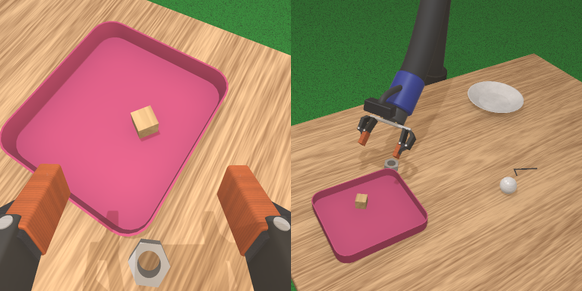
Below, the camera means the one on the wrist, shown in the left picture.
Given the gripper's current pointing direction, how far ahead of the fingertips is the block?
About 10.2 cm, forward only.

